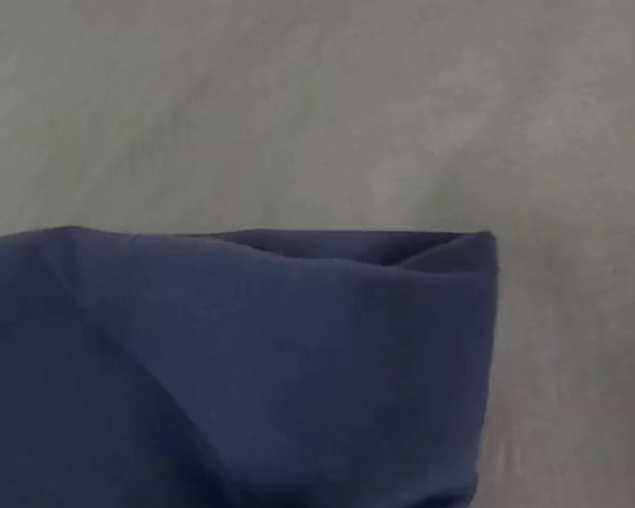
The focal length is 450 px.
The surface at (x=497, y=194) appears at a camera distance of 5.6 in.
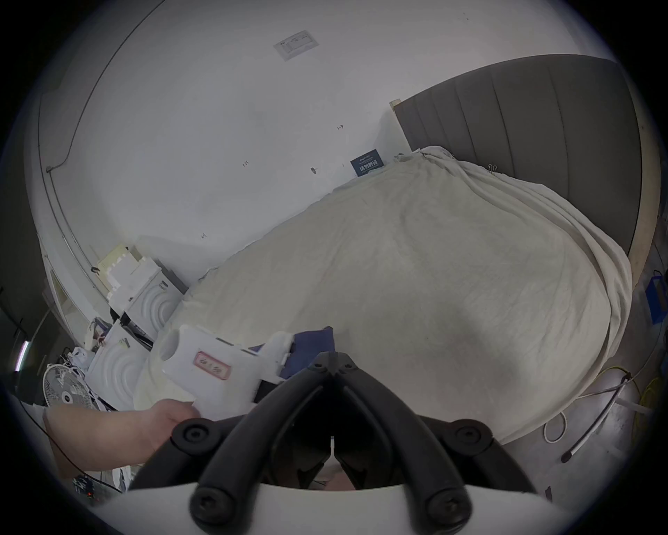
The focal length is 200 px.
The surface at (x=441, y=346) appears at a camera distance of 9.0 in.
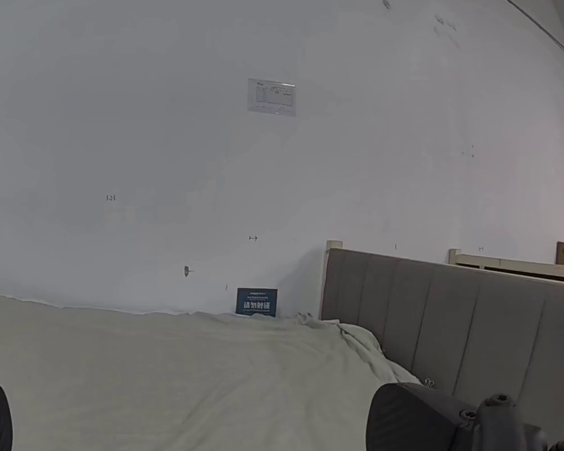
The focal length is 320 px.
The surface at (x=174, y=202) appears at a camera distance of 49.1 in.
